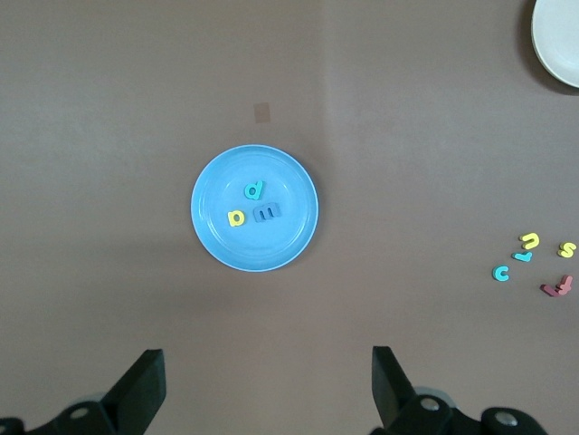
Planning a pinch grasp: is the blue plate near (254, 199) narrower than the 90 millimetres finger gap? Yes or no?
no

